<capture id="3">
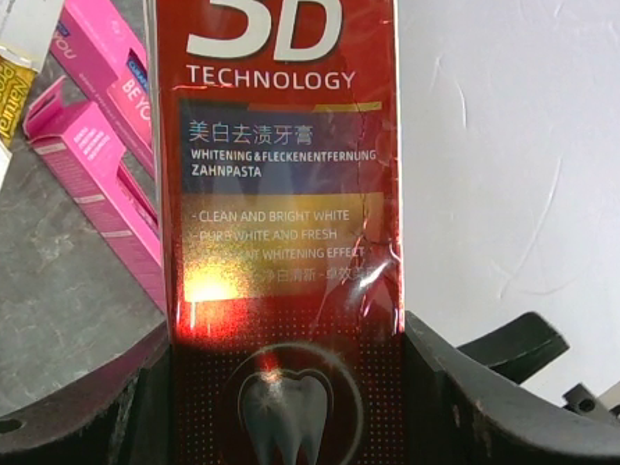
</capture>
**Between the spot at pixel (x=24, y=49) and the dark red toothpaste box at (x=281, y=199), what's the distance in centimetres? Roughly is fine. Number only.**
23

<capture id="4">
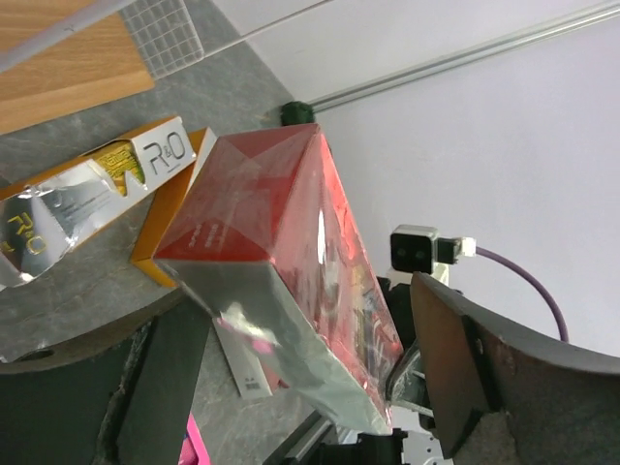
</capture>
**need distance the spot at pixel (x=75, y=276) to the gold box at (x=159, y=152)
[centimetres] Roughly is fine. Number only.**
13

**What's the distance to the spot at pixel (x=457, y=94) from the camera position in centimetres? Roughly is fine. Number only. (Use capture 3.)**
72

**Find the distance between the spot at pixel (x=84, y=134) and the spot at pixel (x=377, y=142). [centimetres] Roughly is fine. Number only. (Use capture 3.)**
25

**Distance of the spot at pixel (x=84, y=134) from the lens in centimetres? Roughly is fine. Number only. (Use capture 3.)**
32

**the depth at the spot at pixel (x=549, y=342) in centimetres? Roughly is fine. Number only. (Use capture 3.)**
21

